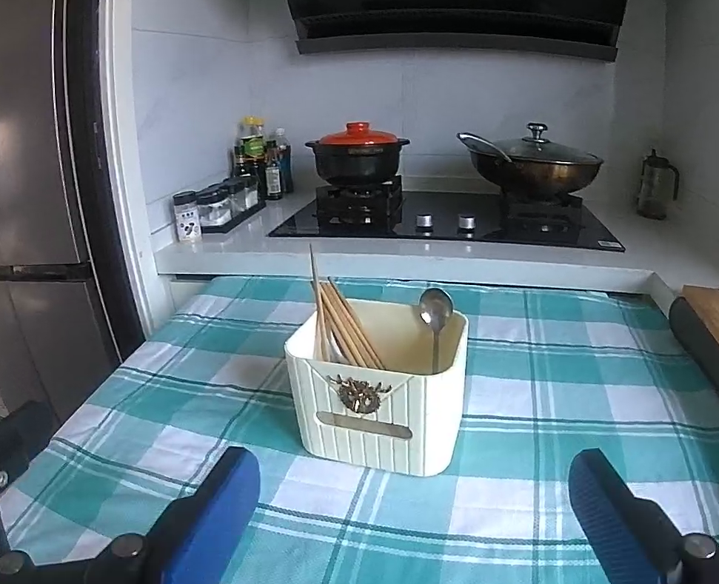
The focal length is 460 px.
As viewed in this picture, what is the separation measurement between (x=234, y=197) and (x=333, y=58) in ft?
1.746

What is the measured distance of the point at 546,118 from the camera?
1.174 meters

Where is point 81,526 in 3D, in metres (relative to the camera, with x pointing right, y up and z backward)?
(-0.299, -0.233, -0.363)

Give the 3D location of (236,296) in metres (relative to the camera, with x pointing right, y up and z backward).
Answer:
(-0.234, -0.006, -0.847)

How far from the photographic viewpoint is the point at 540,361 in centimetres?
59.1

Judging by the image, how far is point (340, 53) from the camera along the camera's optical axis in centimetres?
123.4

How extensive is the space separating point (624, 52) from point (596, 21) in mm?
195

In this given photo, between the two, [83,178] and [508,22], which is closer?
[83,178]

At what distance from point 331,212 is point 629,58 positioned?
974 mm

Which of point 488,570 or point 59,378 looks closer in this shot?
point 488,570

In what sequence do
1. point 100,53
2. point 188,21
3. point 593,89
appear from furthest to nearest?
point 593,89 → point 188,21 → point 100,53

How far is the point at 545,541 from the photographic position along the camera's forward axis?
33.3 cm

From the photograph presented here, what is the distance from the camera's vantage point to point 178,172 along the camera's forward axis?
3.366 feet

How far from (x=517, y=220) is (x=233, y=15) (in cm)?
100.4

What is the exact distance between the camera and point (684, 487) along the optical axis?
34.9 centimetres

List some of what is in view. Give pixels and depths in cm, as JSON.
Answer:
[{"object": "cream box", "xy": [375, 405], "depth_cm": 40.0}, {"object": "metal spoon", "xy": [436, 324], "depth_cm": 47.7}]

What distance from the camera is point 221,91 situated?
1168mm

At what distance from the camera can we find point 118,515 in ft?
1.255
